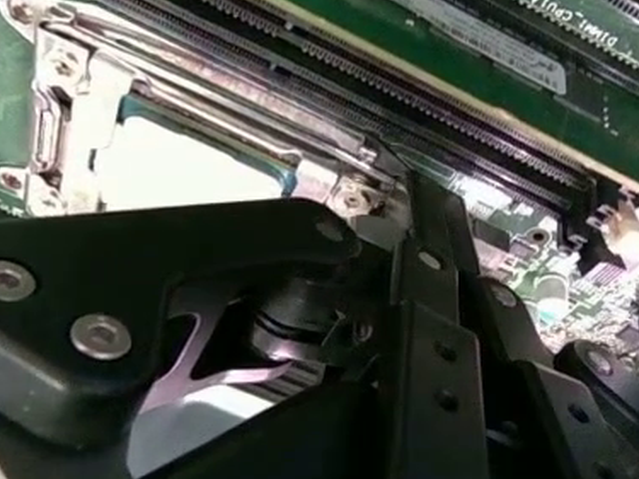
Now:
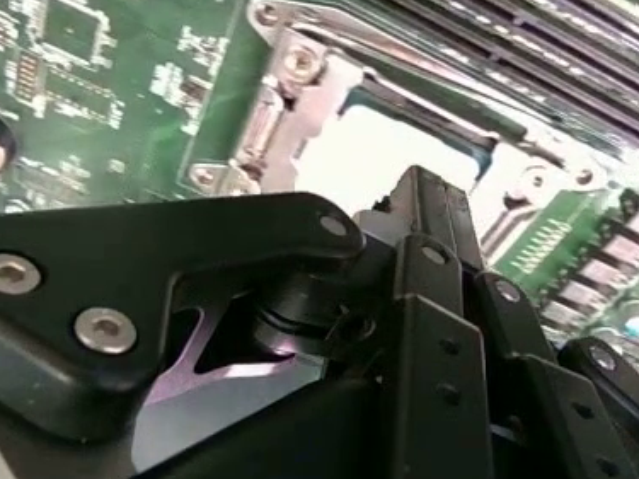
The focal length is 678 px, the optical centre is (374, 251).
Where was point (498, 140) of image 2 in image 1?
[301, 158]
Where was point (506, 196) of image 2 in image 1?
hidden
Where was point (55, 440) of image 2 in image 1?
on the gripper
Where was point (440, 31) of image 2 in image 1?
[205, 36]
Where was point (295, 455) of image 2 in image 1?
on the gripper
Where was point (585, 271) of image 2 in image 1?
hidden
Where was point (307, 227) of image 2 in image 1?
on the gripper
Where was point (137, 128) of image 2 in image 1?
out of view
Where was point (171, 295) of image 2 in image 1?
on the gripper
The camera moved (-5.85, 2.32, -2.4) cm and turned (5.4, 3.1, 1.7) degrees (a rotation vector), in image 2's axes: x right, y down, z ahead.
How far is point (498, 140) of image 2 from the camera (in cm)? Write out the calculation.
Match in image 1: (301, 158)
Lens distortion: small
Corrected for the turn = (301, 158) rotated by (-5.4, -3.1, -1.7) degrees = (263, 225)
Shift in x = 263 - 498 = -235 px
Pixels from centre = 263 - 374 = -111 px
Depth = (focal length * move right - pixels from centre * move ahead) / shift = (678 * (-5.85) - (-111) * (-2.4)) / (-235) = (-3966.3 - 266.4) / (-235) = -4232.7 / (-235) = 18.0 cm
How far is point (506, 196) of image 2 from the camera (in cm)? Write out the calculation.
Match in image 1: hidden, so can't triangulate
Depth: about 19.2 cm
